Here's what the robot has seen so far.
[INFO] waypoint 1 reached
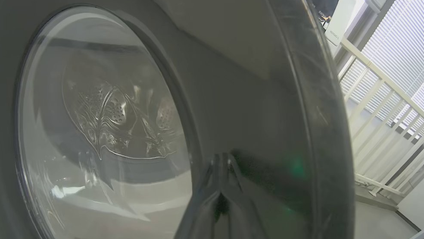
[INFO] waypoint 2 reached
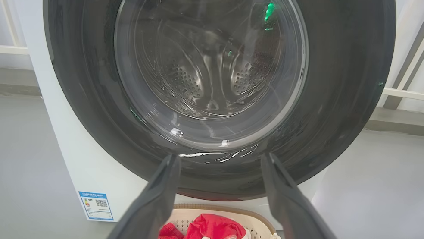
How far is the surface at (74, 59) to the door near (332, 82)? Around 1.3 feet.
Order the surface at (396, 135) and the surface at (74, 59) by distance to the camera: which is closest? The surface at (74, 59).
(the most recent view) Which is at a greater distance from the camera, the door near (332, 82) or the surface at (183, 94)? The surface at (183, 94).
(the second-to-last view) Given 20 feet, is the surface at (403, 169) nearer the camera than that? Yep.
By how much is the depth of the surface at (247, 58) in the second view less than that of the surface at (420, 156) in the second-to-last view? 5.7 feet.
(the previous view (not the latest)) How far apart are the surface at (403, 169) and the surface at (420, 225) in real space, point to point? Around 2.1 feet.
